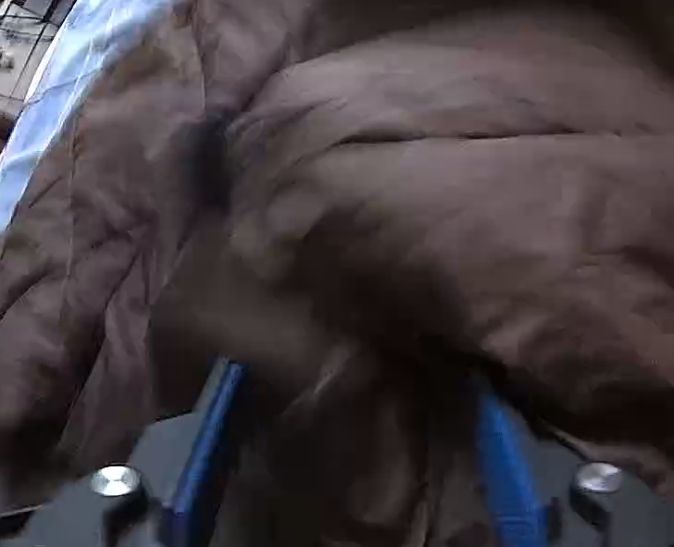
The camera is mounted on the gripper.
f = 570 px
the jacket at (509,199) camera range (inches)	3.7
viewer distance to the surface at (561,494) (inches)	2.8
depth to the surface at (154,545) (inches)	2.5
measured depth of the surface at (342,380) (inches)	4.3
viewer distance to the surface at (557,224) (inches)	3.6
